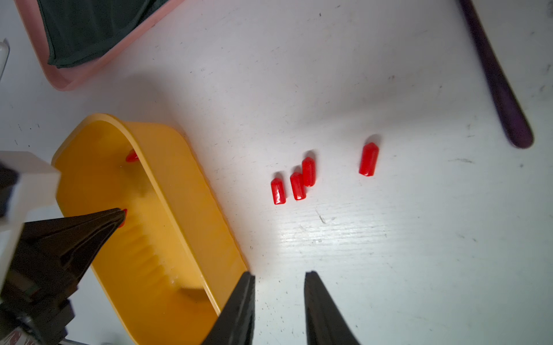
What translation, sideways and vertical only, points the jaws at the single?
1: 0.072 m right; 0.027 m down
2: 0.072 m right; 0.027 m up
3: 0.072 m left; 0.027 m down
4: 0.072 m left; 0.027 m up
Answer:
2
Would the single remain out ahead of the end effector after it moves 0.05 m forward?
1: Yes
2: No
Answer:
1
